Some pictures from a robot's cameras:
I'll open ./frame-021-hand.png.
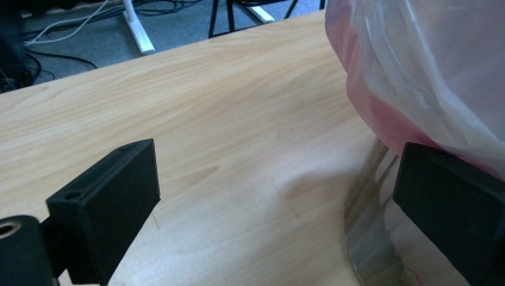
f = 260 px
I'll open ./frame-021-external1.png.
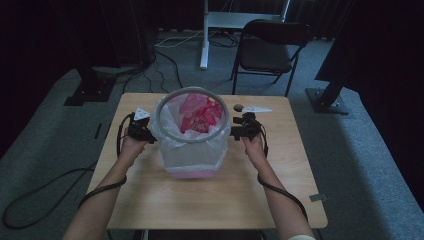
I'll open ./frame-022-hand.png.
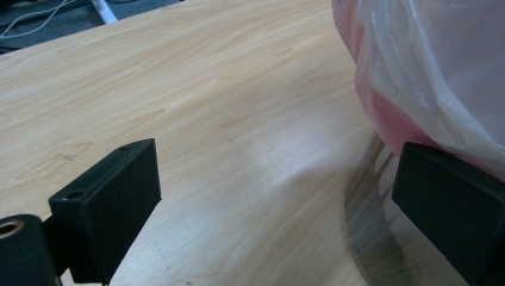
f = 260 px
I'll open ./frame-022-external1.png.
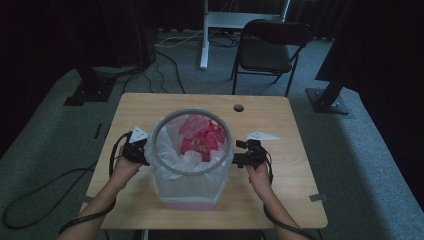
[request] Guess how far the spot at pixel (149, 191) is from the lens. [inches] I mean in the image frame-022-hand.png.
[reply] 3.2 in.
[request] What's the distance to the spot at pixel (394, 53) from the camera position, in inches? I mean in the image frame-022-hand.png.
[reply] 3.5 in.
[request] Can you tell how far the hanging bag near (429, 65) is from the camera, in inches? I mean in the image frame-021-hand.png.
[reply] 3.2 in.
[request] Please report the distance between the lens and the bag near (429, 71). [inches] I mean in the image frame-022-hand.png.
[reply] 3.1 in.
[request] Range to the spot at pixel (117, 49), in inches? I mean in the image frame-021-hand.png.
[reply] 54.8 in.
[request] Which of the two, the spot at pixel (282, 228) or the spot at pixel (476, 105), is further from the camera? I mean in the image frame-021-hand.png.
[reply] The spot at pixel (282, 228).
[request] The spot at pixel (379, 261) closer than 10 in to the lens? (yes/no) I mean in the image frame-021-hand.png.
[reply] Yes.
